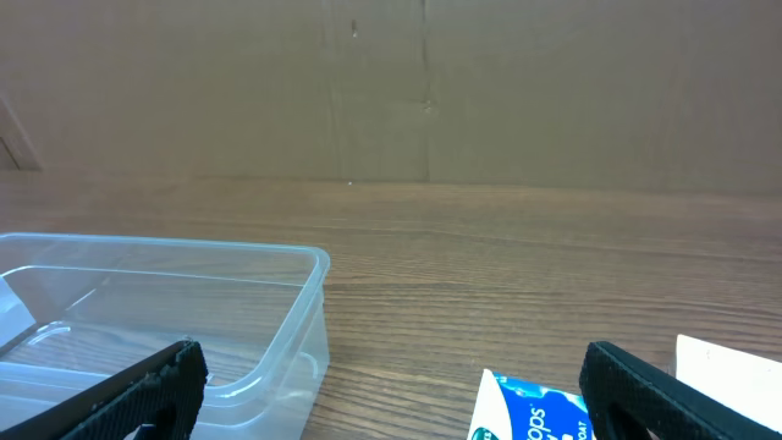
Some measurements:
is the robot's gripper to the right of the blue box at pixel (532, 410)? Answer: no
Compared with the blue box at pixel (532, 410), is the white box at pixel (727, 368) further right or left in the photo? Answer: right
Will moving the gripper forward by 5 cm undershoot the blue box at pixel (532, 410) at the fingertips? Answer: yes
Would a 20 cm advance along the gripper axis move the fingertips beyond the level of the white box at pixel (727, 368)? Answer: yes
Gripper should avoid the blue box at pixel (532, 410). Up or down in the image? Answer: up
